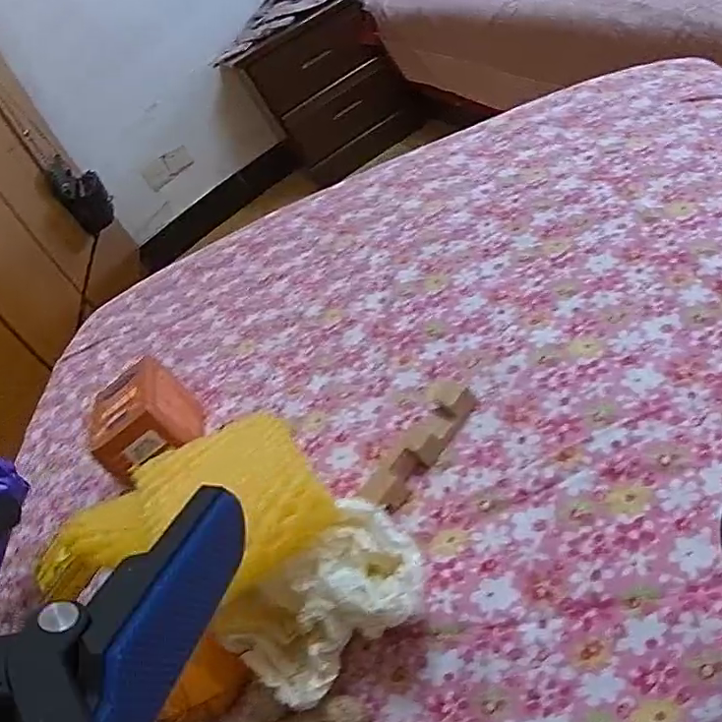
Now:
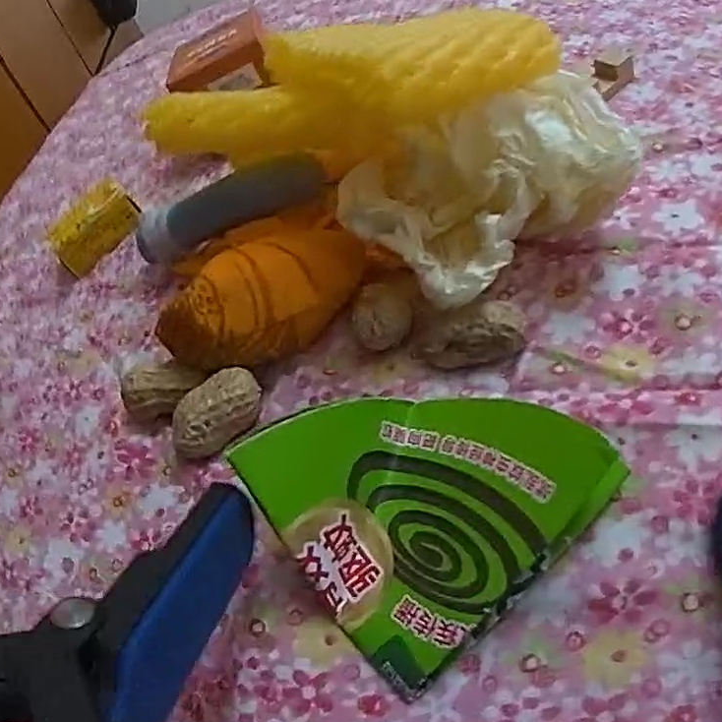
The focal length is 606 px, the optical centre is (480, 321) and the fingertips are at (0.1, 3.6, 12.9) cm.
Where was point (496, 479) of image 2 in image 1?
out of view
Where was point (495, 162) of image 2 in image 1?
[304, 609]
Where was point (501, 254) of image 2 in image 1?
[330, 670]
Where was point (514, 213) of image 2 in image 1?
[332, 642]
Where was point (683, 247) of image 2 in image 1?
[494, 630]
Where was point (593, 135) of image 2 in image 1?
[380, 572]
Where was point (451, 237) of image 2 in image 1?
[297, 646]
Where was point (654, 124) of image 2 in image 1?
[487, 472]
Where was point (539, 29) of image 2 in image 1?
[311, 493]
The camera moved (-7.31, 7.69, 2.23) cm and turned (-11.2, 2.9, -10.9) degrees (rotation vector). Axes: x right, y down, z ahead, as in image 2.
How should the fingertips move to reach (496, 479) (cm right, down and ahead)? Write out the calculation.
Match in image 1: out of view, so can't triangulate
Depth by eye ~ 11.7 cm
Right of the camera = (x - centre x) * depth / focal length = (496 - 480) * 11.7 / 606 = 0.3 cm
Down from the camera = (y - centre y) * depth / focal length = (479 - 321) * 11.7 / 606 = 3.1 cm
Offset = (right, down, depth) - fingertips = (0.3, 3.1, 11.7) - (0.1, 3.6, 12.9) = (0.2, -0.5, -1.2) cm
Between the fingers? yes
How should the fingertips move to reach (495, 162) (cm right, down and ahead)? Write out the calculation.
Match in image 1: (304, 609)
Lens distortion: too large to triangulate
Depth by eye ~ 13.9 cm
Right of the camera = (x - centre x) * depth / focal length = (495 - 480) * 13.9 / 606 = 0.3 cm
Down from the camera = (y - centre y) * depth / focal length = (162 - 321) * 13.9 / 606 = -3.6 cm
Offset = (right, down, depth) - fingertips = (0.3, -3.6, 13.9) - (0.1, 3.6, 12.9) = (0.2, -7.2, 1.0) cm
Between the fingers? no
